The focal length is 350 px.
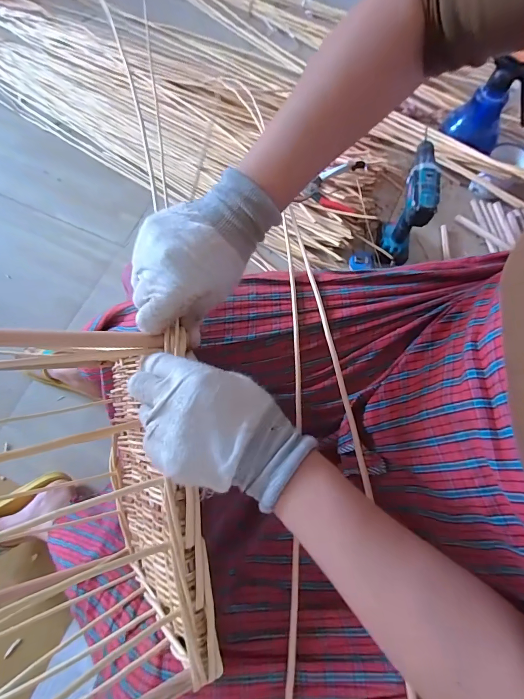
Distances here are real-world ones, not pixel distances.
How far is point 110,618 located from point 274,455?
32.9 cm

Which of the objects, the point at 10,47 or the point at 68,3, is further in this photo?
the point at 68,3

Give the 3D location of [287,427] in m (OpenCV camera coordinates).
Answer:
(0.018, 0.059, 0.268)

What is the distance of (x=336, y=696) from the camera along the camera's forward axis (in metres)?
0.304

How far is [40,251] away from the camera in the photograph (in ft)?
2.919

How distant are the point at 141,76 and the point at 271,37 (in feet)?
1.442

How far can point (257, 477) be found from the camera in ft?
0.831

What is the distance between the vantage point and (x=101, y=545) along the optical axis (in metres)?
0.510

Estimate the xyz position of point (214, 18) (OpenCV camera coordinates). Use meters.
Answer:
(-0.152, -1.023, 1.134)

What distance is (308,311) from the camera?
403 millimetres

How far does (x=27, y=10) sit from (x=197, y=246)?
1408 millimetres

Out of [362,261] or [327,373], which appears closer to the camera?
[327,373]

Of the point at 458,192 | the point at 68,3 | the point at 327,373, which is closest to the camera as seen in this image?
the point at 327,373

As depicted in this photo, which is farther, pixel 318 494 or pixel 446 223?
pixel 446 223

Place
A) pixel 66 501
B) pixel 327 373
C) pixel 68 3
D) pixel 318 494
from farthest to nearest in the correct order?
pixel 68 3
pixel 66 501
pixel 327 373
pixel 318 494

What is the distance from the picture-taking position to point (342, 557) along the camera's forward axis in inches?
9.15

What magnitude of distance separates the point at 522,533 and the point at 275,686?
0.250m

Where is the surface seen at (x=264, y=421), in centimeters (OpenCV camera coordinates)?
(0.1, 5.3, 25.9)

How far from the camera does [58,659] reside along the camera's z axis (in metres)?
0.608

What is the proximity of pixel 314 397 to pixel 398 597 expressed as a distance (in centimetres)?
23.8

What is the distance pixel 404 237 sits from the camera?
0.857m

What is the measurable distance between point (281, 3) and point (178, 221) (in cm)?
129.8

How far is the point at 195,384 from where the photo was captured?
250mm
